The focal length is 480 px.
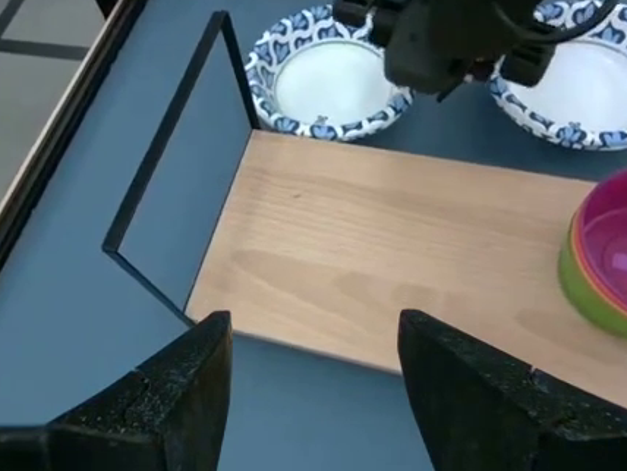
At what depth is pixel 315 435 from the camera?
0.380 meters

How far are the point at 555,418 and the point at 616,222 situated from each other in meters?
0.379

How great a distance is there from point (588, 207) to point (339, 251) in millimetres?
188

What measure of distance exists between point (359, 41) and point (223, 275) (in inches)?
12.90

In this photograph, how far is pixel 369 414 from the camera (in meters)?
0.383

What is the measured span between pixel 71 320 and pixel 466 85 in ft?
1.583

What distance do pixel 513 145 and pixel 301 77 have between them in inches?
9.42

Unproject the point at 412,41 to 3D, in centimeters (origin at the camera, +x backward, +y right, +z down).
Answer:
(-36.1, 7.2, -14.3)

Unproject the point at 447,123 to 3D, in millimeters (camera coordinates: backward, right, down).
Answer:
(-514, 139, -116)

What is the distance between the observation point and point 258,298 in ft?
1.322

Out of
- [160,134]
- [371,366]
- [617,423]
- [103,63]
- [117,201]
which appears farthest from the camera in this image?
[103,63]

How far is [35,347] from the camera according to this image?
0.431 meters

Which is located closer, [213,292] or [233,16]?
[213,292]

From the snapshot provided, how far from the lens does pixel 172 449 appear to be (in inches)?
2.40

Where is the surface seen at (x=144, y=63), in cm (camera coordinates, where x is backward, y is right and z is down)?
(-59.8, -21.9, -22.1)

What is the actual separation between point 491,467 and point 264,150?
1.395 feet

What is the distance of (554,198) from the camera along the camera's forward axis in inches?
16.76

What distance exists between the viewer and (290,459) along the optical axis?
1.225 ft

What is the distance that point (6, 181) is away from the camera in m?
1.551

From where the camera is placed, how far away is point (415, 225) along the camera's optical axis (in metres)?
0.424

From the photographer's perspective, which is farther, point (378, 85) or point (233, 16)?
point (233, 16)

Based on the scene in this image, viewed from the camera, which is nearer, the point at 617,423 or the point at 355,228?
the point at 617,423

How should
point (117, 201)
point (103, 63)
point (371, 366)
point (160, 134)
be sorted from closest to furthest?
1. point (160, 134)
2. point (371, 366)
3. point (117, 201)
4. point (103, 63)
